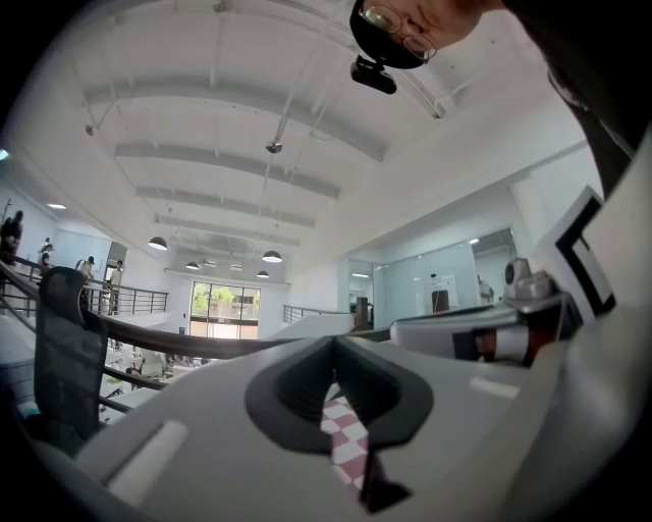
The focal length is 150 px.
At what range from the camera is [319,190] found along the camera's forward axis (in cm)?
331.5

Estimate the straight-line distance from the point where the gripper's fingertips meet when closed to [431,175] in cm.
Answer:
238.3

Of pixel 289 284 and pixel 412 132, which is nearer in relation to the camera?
pixel 412 132

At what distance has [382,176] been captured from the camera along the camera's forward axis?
248.1 cm

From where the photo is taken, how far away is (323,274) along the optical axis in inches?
166.99

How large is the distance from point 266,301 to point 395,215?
16.467 feet

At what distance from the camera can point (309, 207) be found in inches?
159.94

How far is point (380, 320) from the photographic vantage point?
4.097m

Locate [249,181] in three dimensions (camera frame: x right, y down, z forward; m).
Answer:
(-1.806, -1.767, 2.981)

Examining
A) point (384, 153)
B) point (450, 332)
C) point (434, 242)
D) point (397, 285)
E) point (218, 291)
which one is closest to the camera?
point (450, 332)

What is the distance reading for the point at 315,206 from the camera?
4035 millimetres

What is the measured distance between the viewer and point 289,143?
220.3cm

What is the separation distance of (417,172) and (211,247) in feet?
21.105

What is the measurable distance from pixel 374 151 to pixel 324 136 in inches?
35.25

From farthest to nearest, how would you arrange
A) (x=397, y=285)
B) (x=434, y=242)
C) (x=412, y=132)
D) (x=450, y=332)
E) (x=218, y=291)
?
(x=218, y=291) > (x=397, y=285) > (x=434, y=242) > (x=412, y=132) > (x=450, y=332)

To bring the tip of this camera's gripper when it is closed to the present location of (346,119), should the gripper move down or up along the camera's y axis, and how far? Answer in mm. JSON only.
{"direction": "up", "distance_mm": 2130}

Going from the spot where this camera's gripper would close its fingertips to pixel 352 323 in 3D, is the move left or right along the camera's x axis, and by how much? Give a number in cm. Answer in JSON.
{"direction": "right", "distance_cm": 37.5}

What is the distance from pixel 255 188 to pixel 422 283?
463.7 centimetres

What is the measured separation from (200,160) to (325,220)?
3.291 meters

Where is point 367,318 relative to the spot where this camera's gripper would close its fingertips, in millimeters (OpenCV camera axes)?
(642, 954, 2440)

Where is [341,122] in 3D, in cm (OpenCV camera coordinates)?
(17.5, -206.6, 183.6)

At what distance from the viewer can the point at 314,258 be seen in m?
4.579

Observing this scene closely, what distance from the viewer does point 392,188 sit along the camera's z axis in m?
2.289

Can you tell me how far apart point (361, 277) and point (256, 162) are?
389.4cm

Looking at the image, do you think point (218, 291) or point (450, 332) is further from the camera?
point (218, 291)

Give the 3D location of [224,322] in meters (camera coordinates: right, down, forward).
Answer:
(-3.880, 2.277, 4.796)
